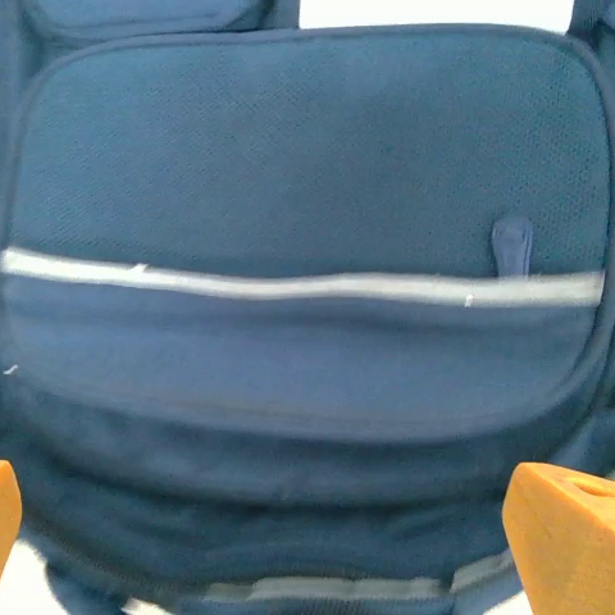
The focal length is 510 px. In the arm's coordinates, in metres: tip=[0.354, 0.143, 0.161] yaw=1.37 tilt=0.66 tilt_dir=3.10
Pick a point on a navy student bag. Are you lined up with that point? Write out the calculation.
Navy student bag: pixel (299, 256)
Going straight down, the gripper lands at: (292, 444)
Offset right in the image ≈ 0.003 m
Offset up in the image ≈ 0.070 m
Image right, in the arm's axes = (cos(yaw), sin(yaw)) = (cos(1.37), sin(1.37)) = (0.199, 0.980)
Image up, in the arm's axes = (-sin(yaw), cos(yaw)) = (-0.980, 0.199)
Move = offset right * image right + offset up * image up = 0.003 * (0.199, 0.980) + 0.070 * (-0.980, 0.199) = (-0.068, 0.017) m
Goal = tip + move = (0.354, 0.143) + (-0.068, 0.017) = (0.286, 0.160) m
Length of the move = sqrt((-0.068)^2 + 0.017^2) = 0.070 m
Lined up (within 0.02 m)? 0.070 >= 0.02, so no
